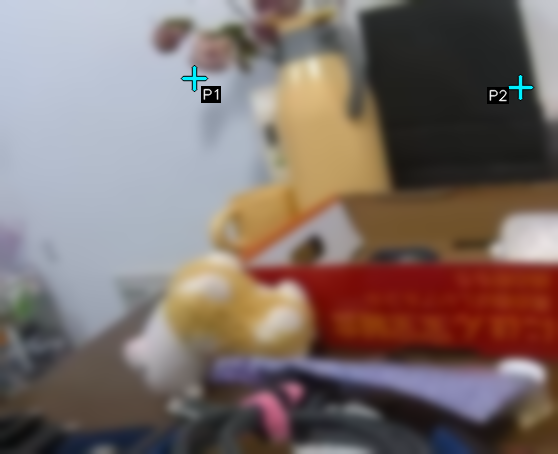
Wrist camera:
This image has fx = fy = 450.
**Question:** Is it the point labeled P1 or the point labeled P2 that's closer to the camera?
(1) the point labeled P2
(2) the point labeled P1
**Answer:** (1)

